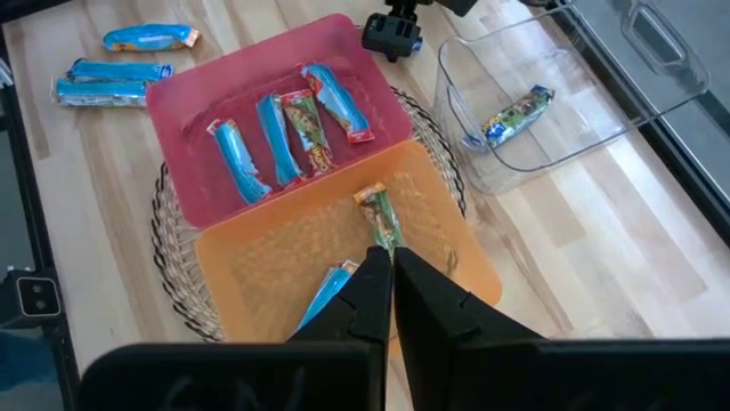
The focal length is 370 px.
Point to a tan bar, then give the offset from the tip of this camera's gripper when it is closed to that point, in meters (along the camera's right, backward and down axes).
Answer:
(380, 215), offset (0.009, -0.304, -0.005)

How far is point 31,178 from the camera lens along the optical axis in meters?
0.459

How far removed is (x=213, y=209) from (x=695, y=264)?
563 mm

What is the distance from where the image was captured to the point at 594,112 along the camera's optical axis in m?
0.484

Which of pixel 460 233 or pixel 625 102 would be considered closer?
pixel 460 233

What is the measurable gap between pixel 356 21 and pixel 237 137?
24.6 centimetres

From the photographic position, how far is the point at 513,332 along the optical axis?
61 mm

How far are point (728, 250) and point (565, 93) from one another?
262 mm

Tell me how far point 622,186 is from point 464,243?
9.11 inches

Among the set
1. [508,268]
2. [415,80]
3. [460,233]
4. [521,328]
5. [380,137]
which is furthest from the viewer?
[415,80]

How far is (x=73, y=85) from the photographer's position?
47.5cm

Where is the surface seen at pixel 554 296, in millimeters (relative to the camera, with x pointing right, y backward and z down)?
(216, -415, 104)

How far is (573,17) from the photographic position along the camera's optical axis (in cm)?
51.1

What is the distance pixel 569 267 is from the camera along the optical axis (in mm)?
424

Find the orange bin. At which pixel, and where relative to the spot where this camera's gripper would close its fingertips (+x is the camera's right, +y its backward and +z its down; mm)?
(262, 257), offset (-124, -316, 43)

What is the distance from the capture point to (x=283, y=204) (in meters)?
0.390

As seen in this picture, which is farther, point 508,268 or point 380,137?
point 380,137

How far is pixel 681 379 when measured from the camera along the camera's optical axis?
1.39 inches

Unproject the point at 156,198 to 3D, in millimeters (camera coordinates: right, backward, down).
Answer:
(-249, -448, -6)
